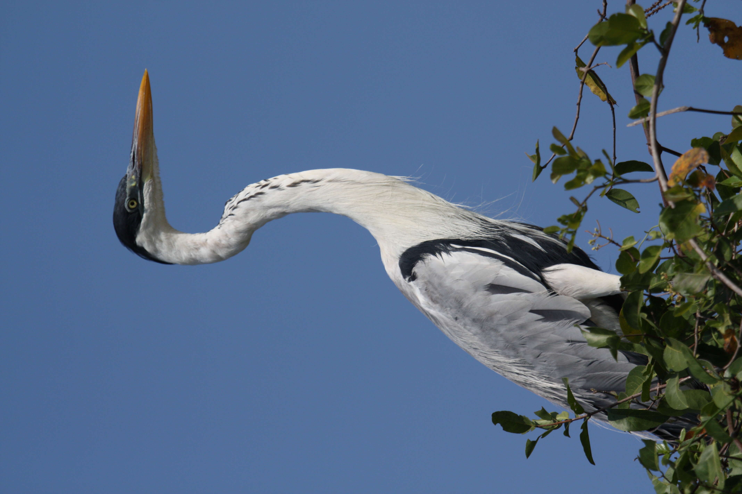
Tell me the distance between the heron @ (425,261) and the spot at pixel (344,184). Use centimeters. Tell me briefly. 16 centimeters
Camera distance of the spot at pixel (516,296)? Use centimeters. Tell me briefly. Roughly 111 centimeters from the viewpoint.
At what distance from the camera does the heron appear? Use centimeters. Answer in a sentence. It's 114 centimeters away.
